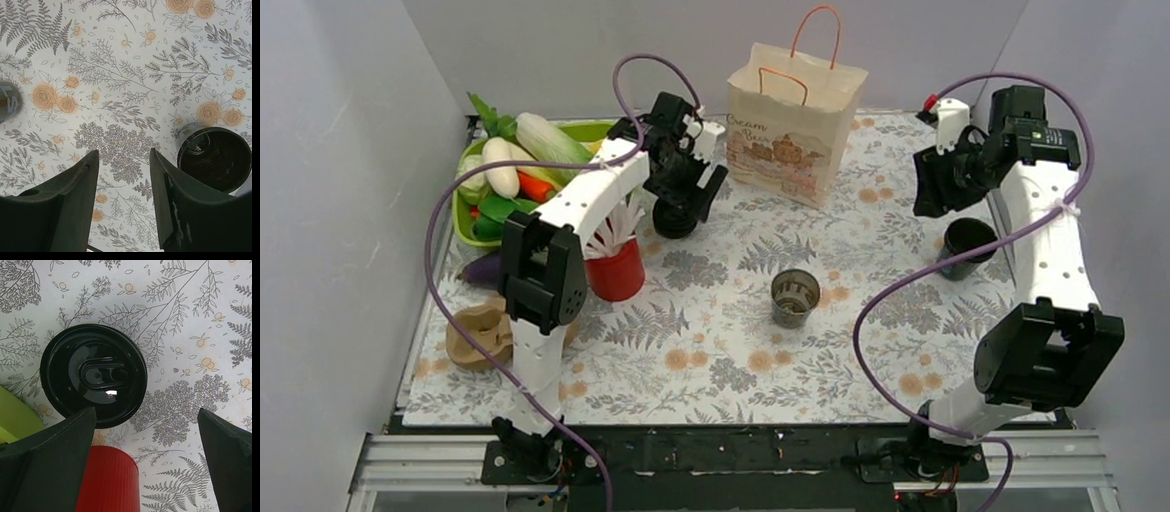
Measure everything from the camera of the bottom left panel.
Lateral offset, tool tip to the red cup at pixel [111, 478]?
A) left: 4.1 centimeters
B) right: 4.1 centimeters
A)
